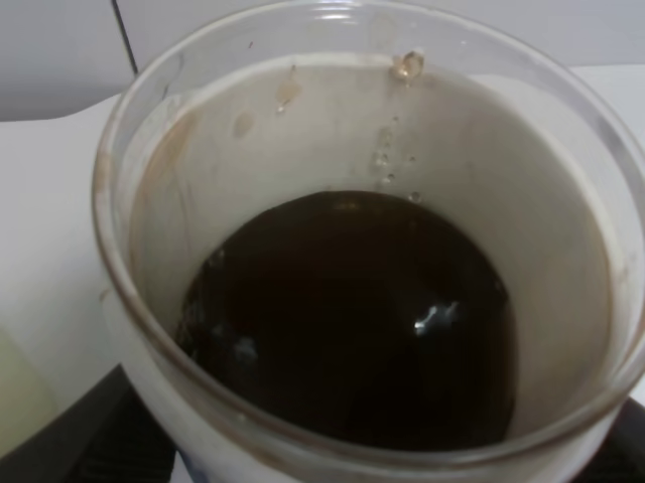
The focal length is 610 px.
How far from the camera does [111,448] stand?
0.085 metres

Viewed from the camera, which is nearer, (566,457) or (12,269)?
(566,457)

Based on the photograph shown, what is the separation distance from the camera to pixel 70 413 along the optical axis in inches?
3.52

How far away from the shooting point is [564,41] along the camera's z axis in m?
0.431

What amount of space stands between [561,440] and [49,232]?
29.8 cm

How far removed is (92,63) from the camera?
1.344 feet

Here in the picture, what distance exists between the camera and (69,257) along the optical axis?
1.061 ft

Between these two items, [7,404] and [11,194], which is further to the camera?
[11,194]

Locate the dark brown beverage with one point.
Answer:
(347, 317)

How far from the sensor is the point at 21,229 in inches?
12.99

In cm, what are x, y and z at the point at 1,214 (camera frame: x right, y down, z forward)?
(-17.4, -1.5, 33.4)

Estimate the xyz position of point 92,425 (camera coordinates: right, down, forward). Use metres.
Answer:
(-0.032, 0.025, 0.085)

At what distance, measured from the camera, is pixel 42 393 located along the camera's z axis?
0.274 metres

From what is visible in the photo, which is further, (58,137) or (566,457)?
(58,137)

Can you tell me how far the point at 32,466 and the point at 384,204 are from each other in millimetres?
100

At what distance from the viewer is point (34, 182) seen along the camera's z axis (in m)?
0.346

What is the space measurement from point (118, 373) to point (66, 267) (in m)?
0.242

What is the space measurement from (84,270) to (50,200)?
0.050 metres
